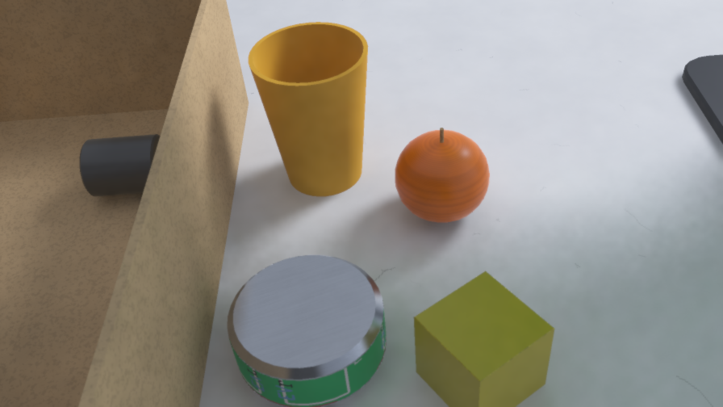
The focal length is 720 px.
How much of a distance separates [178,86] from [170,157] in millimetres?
53

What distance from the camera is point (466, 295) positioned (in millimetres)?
367

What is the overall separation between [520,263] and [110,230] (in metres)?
0.274

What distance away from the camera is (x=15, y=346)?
42.3 cm

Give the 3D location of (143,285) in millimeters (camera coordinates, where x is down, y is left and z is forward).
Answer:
(36, 95, 314)

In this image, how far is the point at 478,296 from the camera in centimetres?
36.6

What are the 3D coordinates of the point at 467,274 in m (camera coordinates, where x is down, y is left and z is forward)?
(0.043, -0.065, 0.442)

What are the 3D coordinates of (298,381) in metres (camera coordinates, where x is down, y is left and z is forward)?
(0.089, 0.032, 0.360)

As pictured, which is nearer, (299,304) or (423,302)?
(299,304)

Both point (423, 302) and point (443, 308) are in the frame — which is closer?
point (443, 308)

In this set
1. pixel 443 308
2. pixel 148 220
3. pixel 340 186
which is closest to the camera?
pixel 148 220

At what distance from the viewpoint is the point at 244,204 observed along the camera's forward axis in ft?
1.655

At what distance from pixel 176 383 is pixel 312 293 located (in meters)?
0.086

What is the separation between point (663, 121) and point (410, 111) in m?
0.190

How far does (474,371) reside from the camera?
1.096 feet

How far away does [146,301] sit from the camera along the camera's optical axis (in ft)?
1.039

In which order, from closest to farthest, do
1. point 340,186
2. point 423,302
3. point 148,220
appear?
point 148,220 < point 423,302 < point 340,186

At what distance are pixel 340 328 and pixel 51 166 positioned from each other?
300 mm

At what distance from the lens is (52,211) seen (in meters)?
0.510

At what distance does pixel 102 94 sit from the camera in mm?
584

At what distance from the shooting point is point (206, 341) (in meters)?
0.413

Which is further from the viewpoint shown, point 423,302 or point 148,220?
point 423,302

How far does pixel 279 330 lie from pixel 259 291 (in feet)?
0.102
